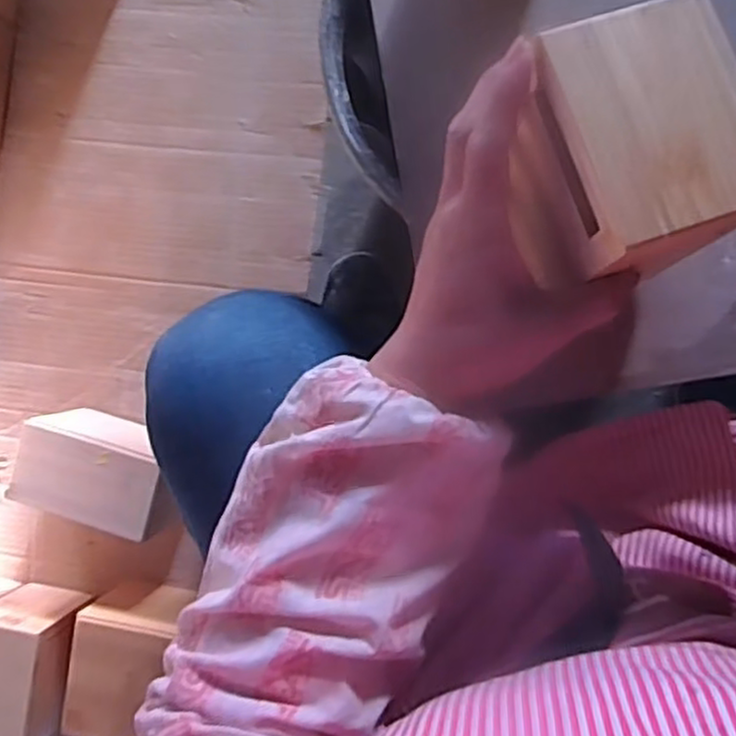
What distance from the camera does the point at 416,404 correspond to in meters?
0.33

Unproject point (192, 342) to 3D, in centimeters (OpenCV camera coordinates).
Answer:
(-9.9, -1.6, 41.7)

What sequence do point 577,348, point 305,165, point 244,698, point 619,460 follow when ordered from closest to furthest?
point 244,698
point 577,348
point 619,460
point 305,165

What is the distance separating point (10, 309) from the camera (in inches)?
32.33

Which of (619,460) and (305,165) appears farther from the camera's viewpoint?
(305,165)

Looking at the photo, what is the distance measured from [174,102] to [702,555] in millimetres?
664

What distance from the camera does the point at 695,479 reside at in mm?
470

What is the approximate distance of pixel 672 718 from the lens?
0.997ft

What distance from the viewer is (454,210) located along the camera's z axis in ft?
1.08

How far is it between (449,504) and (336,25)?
337 millimetres

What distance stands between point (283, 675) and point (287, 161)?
547mm

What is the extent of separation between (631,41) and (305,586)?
28.3 cm

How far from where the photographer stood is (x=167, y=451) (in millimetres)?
438

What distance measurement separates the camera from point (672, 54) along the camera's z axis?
0.29 meters

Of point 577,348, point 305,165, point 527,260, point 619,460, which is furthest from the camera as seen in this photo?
point 305,165

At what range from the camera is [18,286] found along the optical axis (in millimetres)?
815

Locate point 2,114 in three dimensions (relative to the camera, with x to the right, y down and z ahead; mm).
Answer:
(-402, -282, 796)

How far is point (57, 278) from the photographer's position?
2.631 feet

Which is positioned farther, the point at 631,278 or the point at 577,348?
the point at 577,348

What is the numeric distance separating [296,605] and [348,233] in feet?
1.98

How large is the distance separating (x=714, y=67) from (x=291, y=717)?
1.121 ft

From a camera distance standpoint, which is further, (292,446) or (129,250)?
(129,250)

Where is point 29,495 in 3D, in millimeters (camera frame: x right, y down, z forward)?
(-322, 119, 710)
